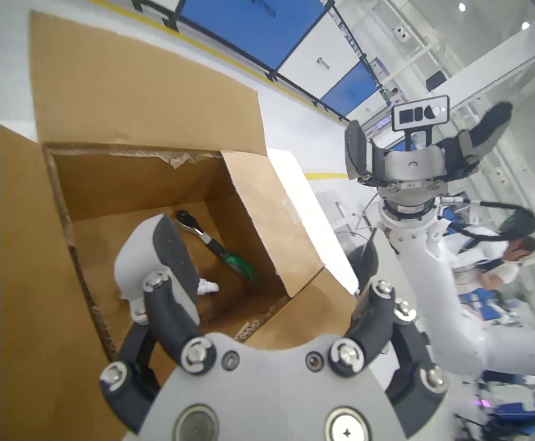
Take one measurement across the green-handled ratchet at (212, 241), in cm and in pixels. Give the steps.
Real size ≈ 19.7 cm
Opposite edges: (176, 211), (256, 279)
Size in pixels = √((256 - 176)² + (279 - 211)²) = 105 px
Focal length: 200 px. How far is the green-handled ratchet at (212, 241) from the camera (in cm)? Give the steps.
Depth = focal length × real size / size in pixels = 200 × 19.7 / 105 = 37.5 cm
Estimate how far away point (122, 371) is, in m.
0.064
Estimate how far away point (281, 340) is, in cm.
22.1
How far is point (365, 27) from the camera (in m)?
4.409
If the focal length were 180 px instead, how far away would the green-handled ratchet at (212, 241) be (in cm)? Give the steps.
Depth = focal length × real size / size in pixels = 180 × 19.7 / 105 = 33.8 cm
